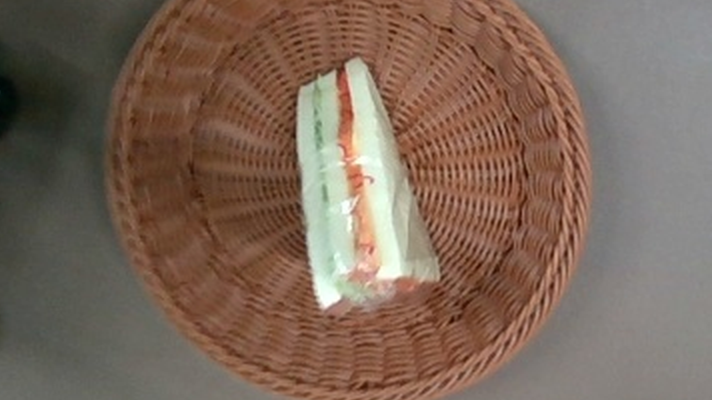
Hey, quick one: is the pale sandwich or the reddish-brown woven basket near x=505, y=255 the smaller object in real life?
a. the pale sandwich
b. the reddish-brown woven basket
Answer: a
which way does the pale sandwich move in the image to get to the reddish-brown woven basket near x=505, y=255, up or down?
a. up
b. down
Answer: b
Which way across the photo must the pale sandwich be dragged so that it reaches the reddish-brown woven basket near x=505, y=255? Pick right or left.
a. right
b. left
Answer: a
